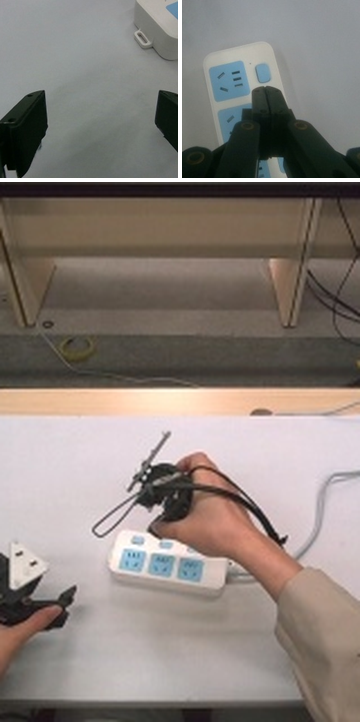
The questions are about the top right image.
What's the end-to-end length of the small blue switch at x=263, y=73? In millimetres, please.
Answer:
17 mm
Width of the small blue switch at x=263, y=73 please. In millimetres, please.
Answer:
12 mm
